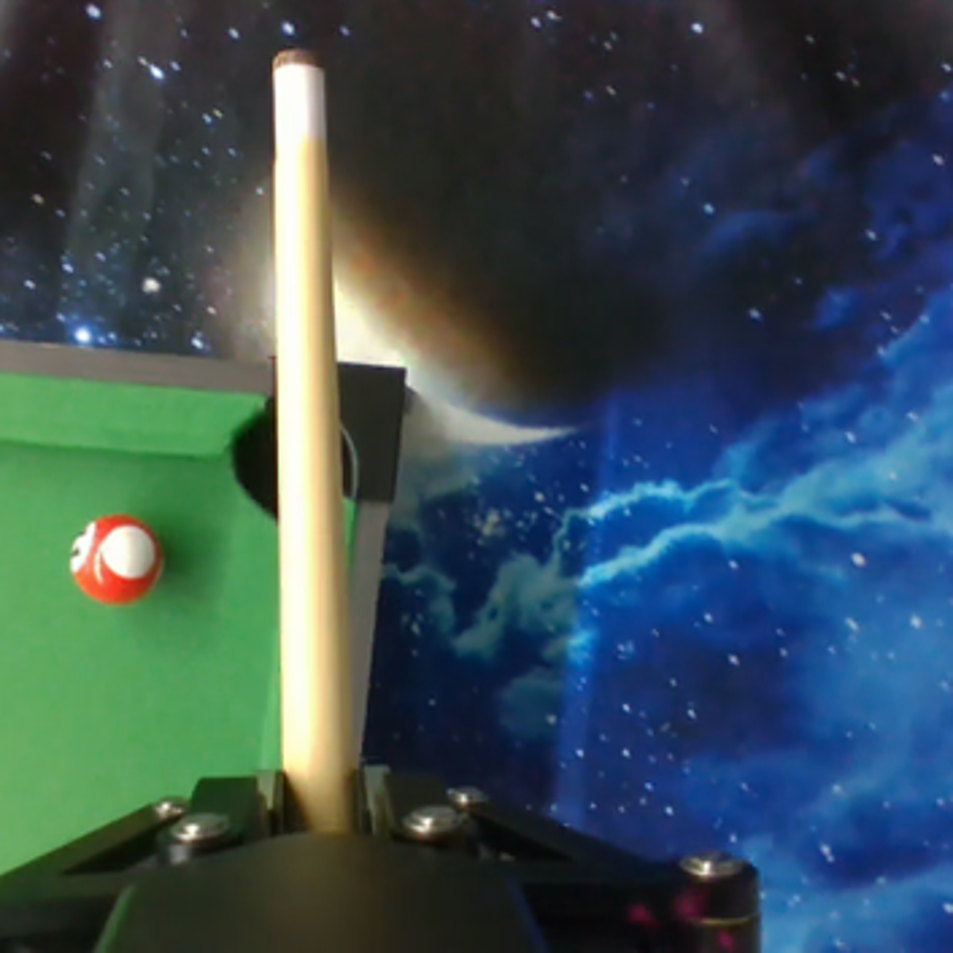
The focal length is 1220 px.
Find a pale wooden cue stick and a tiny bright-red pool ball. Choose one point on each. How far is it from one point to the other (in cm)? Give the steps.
Pale wooden cue stick: pixel (317, 695), depth ≈ 16.8 cm
Tiny bright-red pool ball: pixel (120, 560), depth ≈ 33.4 cm
Difference across the image ≈ 5.7 cm
Depth difference = 33.4 - 16.8 = 16.6 cm
Straight-line distance = sqrt(difference across the image^2 + depth difference^2) = sqrt(5.7^2 + 16.6^2) = 17.6 cm
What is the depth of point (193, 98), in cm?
41.3
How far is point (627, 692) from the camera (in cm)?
41.1
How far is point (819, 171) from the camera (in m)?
0.413
